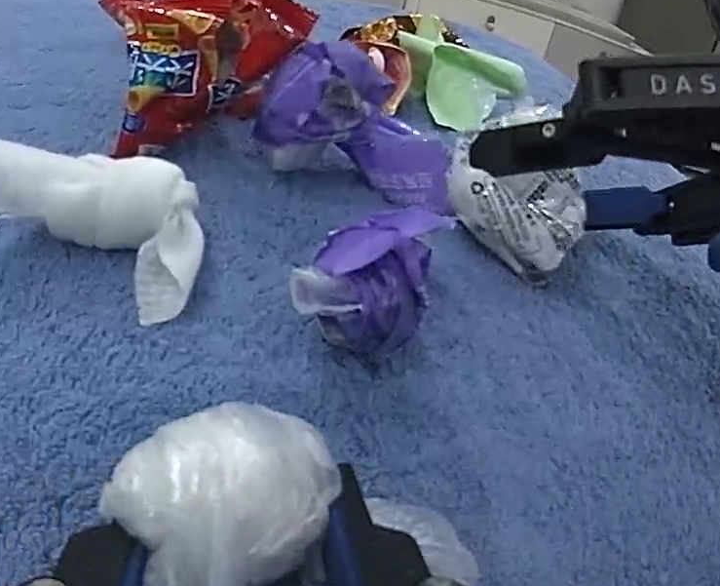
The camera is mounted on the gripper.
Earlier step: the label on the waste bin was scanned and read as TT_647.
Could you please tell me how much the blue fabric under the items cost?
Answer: I'm sorry, but the photo can't show how much the blue fabric cost.
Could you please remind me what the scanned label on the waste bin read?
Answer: The waste bin's label read TT_647.
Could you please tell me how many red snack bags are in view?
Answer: There is one red snack bag in view.
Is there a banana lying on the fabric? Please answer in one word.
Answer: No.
Work out how far the small purple plastic ball at (373,291) is from the camera's viewpoint. Reply in plain English.
Answer: That's 0.155 m.
